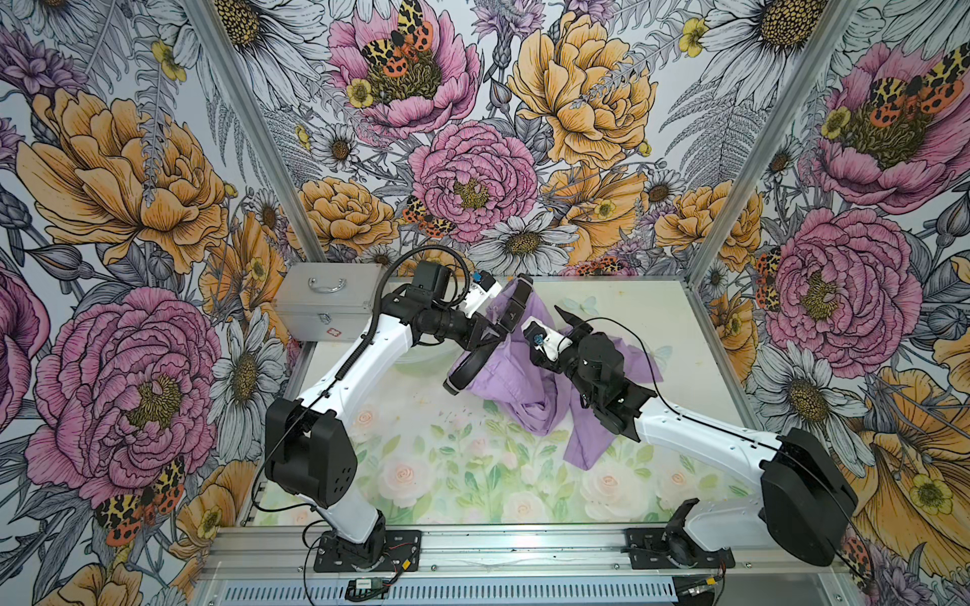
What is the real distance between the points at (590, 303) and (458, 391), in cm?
57.8
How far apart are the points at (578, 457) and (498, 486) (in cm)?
19.1
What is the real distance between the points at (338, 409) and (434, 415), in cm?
49.8
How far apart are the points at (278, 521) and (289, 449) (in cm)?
44.1
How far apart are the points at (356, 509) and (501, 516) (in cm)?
32.7
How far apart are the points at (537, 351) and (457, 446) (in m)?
0.319
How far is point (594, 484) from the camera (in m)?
0.839
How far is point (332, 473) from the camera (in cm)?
45.5
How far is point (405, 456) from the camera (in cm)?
87.8
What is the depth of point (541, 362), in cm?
73.3
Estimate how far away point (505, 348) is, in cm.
78.5
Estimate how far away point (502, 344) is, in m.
0.787
